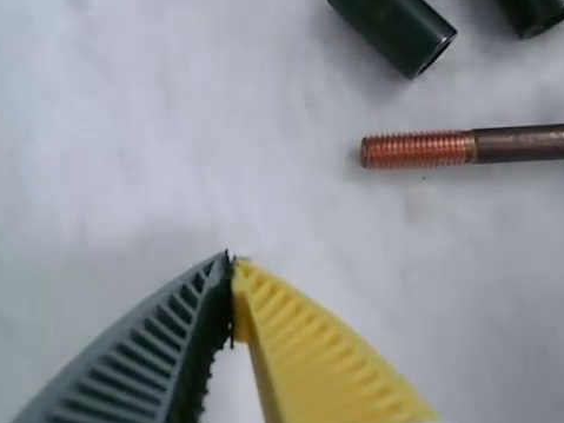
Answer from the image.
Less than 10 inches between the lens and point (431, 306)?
Yes.
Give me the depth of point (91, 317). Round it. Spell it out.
Six inches.
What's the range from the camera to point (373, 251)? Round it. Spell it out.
Six inches.
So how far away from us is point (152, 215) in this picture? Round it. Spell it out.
Six inches.
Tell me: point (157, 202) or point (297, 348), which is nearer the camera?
Point (297, 348).
